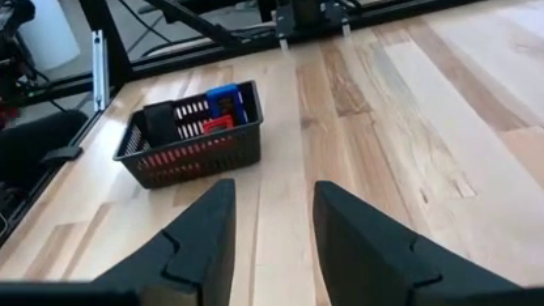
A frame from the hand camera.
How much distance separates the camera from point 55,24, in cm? roughly 409 cm
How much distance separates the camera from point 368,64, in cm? roughly 59 cm
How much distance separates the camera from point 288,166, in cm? roughly 43 cm
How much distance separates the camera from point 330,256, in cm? roughly 9 cm
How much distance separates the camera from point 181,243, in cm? roughly 7 cm
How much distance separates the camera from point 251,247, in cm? roughly 35 cm
